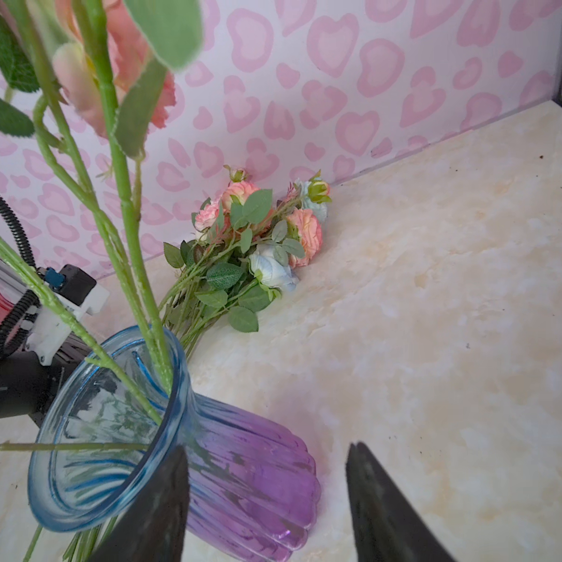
To center the vase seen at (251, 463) on the tool axis, the gripper moves 0.3 inches to the left and 4.6 inches down.
The left-right offset of the pink rose seen at (304, 221) with respect to the end effector is 2.4 inches to the right.
The approach depth from the fingertips to the pink rose seen at (304, 221) is about 15.0 inches.
